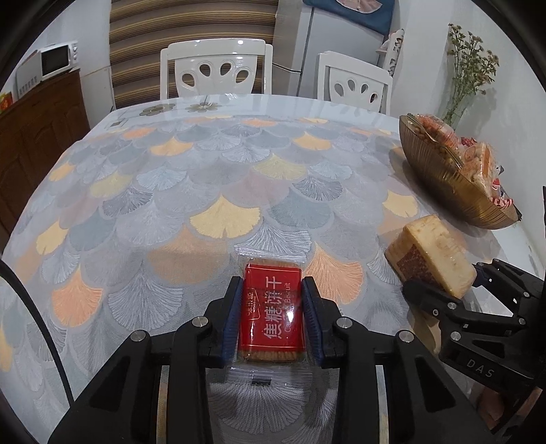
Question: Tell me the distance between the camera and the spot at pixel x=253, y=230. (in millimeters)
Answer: It's roughly 161 mm from the lens.

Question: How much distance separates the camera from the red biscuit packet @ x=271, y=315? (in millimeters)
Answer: 105 mm from the camera.

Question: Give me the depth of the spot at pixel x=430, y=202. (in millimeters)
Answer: Roughly 223 mm from the viewpoint.

